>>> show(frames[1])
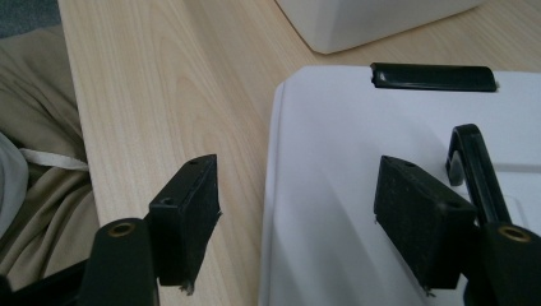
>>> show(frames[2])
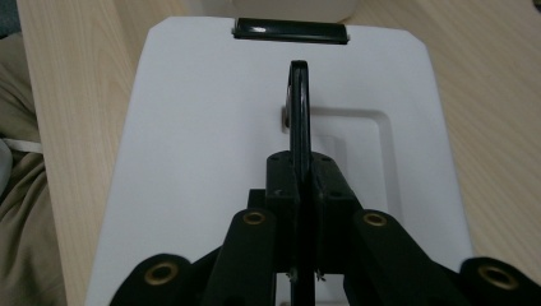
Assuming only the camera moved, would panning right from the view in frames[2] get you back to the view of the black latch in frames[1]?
no
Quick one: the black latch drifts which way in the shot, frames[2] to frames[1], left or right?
right
